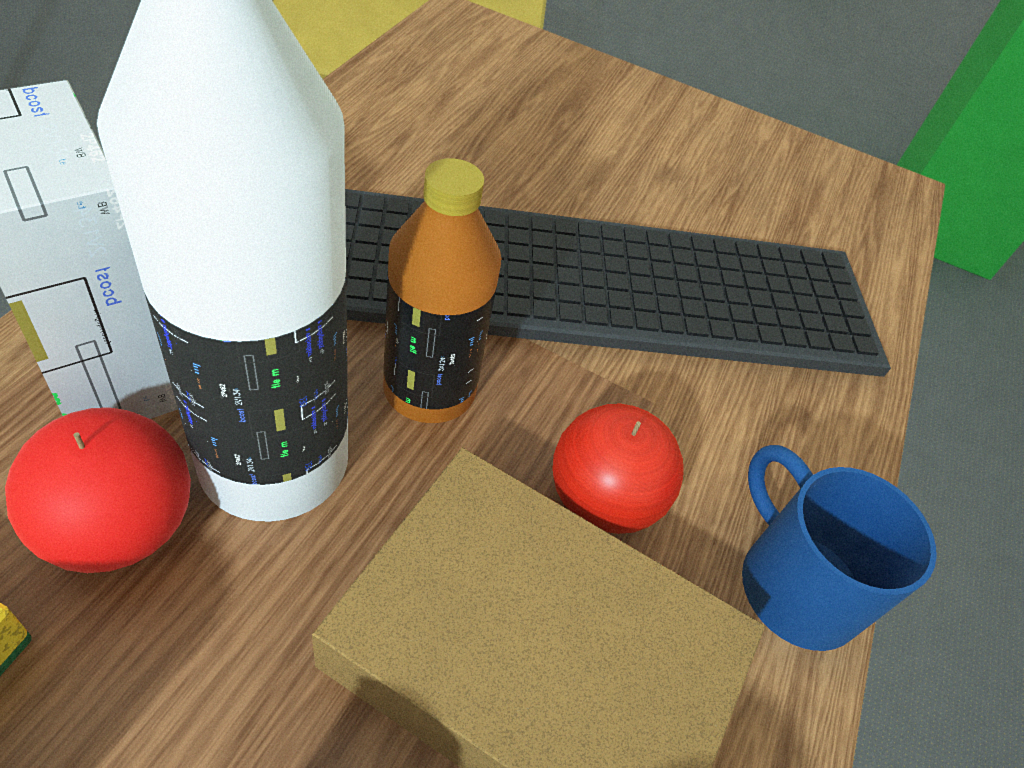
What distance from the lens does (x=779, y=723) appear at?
0.42 metres

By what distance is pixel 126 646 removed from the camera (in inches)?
15.59

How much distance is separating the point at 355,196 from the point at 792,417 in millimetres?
367

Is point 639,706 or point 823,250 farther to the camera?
point 823,250

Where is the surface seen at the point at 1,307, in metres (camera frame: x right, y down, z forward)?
(-0.887, -0.133, 1.371)

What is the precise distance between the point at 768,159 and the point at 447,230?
48.0cm

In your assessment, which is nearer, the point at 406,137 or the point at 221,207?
the point at 221,207

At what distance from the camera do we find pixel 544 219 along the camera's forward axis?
0.63 metres

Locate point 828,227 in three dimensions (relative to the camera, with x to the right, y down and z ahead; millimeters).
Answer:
(286, -141, 713)

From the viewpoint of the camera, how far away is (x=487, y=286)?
43.1 cm

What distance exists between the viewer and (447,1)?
0.87 m

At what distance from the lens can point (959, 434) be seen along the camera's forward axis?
60.37 inches

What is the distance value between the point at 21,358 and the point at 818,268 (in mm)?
583

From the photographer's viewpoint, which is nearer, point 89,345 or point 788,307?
point 89,345

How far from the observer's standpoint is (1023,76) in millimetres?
1553

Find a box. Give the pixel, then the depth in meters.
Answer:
(73, 259), 0.372 meters

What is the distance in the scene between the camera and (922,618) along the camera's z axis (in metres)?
1.27

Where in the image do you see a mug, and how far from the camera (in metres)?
(848, 536), 0.476 metres
